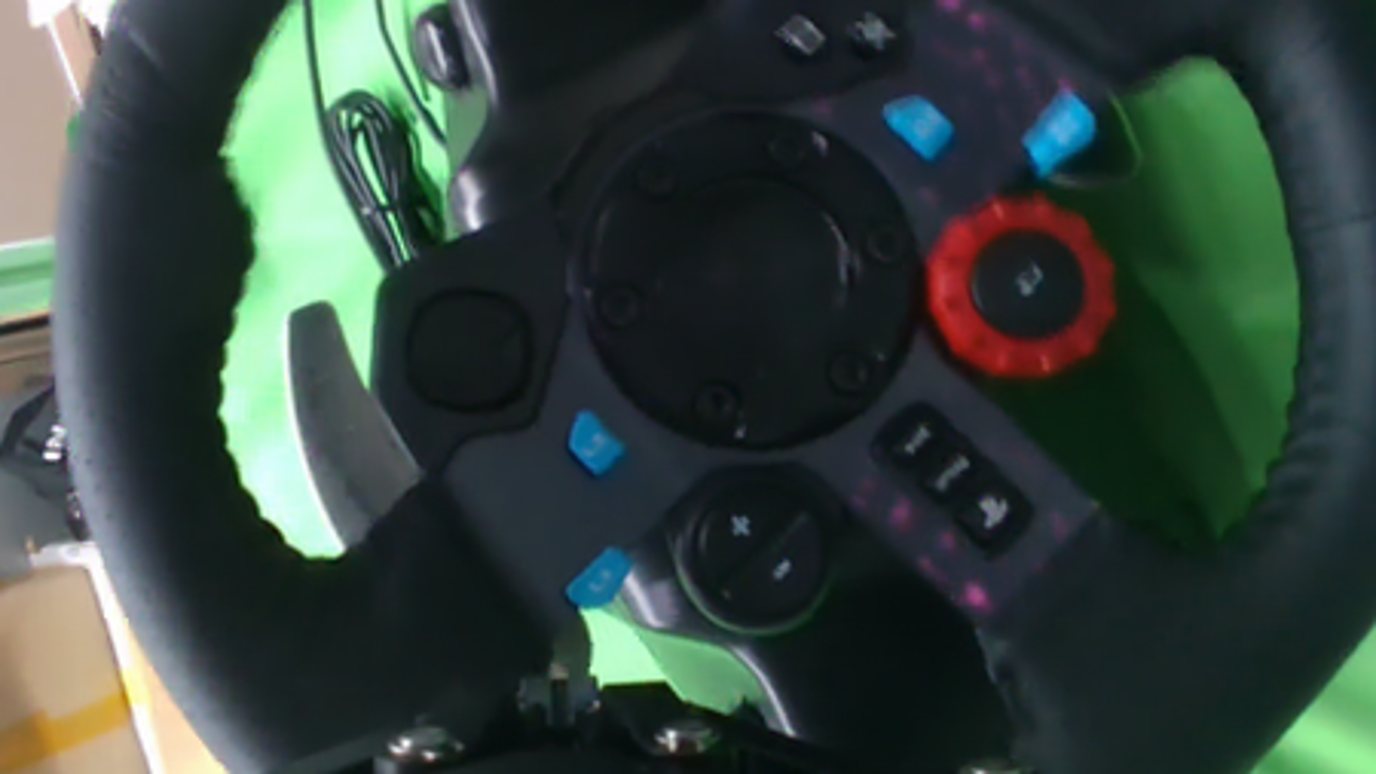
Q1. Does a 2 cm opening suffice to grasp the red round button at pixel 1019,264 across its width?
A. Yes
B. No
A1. B.

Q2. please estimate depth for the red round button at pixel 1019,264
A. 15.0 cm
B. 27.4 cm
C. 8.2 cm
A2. B.

